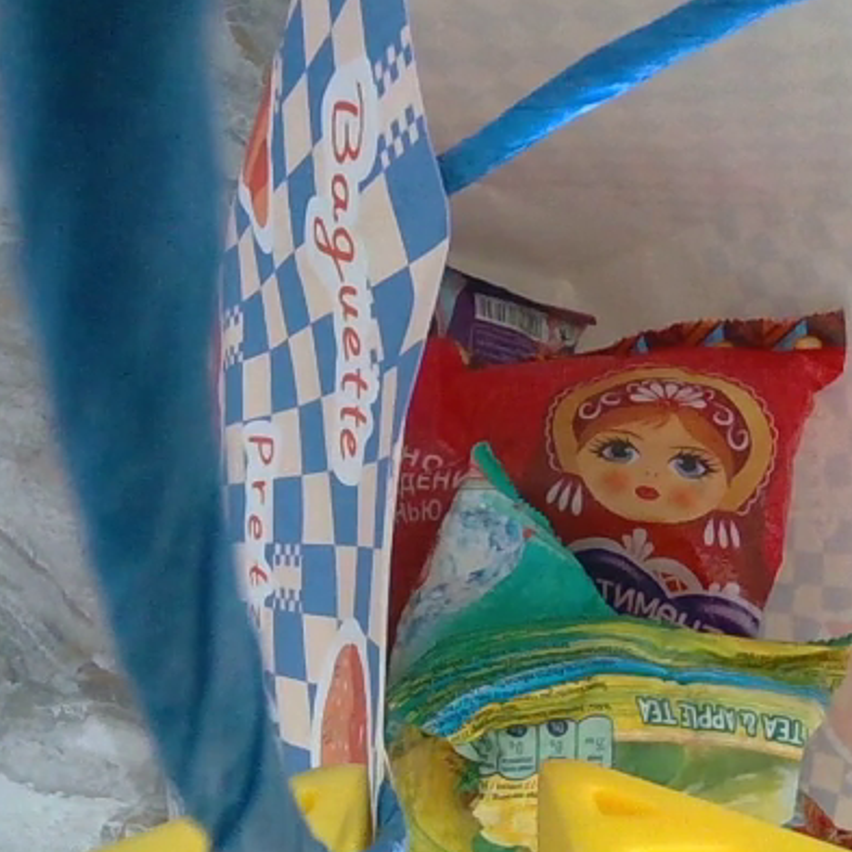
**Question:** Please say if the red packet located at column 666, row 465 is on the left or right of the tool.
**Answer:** Right

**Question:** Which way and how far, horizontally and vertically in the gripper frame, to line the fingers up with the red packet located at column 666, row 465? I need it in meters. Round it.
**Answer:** 0.06 m to the right, then 0.03 m down

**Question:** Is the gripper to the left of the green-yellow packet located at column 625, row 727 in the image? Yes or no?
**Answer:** Yes

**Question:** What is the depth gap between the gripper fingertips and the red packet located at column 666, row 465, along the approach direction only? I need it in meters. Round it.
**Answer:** 0.16 m

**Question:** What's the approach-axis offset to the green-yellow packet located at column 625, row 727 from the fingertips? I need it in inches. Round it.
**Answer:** 3 in

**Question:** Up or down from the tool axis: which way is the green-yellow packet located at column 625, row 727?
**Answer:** Down

